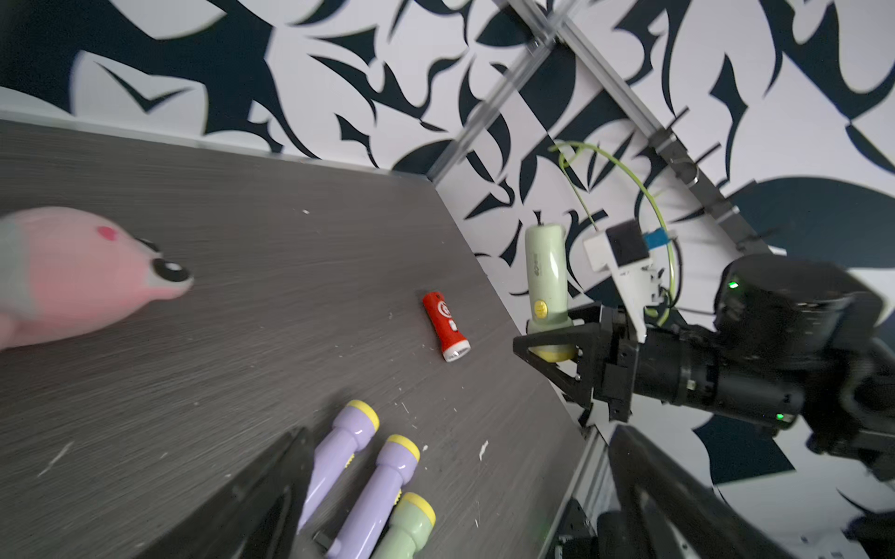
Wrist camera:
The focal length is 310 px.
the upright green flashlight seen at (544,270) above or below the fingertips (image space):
above
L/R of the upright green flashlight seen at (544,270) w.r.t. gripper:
right
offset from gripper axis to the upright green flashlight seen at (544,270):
right: 8.1 cm, then down: 4.3 cm
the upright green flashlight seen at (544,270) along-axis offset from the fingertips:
19.2 cm
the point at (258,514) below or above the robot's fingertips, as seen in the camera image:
below
